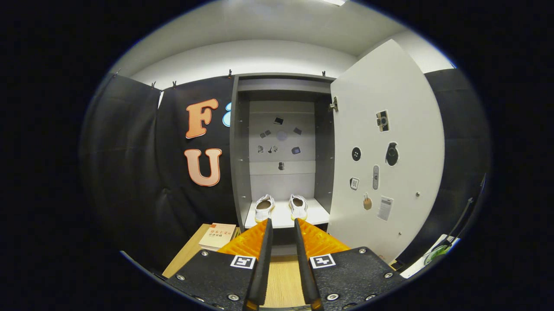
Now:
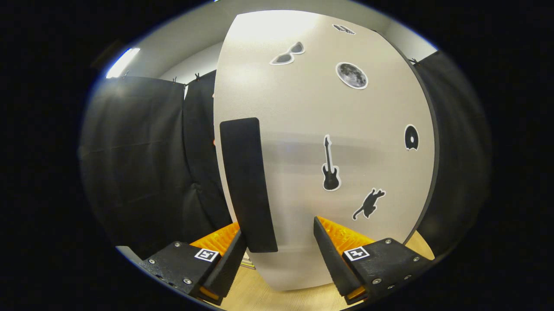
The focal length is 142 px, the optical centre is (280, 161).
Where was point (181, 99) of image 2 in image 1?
[156, 106]
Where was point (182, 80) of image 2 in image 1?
[158, 85]
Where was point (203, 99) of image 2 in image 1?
[177, 109]
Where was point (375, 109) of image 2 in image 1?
[378, 163]
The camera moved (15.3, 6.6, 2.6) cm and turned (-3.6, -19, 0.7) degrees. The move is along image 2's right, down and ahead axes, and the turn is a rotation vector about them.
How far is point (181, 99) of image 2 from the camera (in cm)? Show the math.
Match in image 1: (156, 106)
Lens distortion: too large to triangulate
Depth ≈ 85.0 cm
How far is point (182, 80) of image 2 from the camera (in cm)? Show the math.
Match in image 1: (158, 85)
Lens distortion: too large to triangulate
Depth ≈ 89.0 cm
